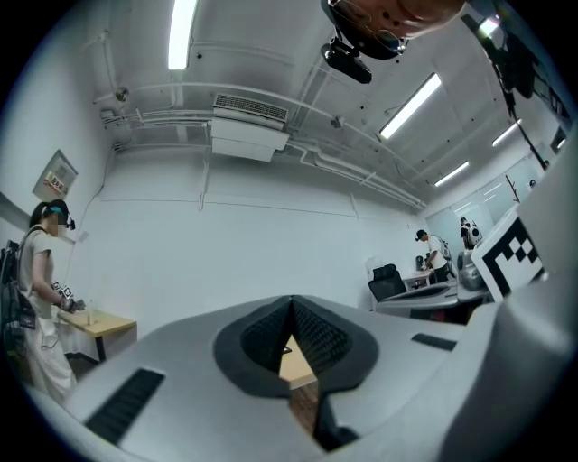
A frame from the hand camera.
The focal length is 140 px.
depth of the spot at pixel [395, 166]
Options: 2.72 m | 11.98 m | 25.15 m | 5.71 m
2.72 m

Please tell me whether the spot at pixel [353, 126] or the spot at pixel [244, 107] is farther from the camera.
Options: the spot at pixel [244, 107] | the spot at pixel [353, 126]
the spot at pixel [353, 126]

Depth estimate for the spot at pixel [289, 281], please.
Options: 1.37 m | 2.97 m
1.37 m

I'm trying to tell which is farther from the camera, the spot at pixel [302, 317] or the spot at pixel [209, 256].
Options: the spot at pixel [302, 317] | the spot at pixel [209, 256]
the spot at pixel [209, 256]

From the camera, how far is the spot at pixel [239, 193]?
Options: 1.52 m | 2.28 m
1.52 m

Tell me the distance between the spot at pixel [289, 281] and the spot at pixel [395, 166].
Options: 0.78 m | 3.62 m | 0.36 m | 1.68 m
3.62 m

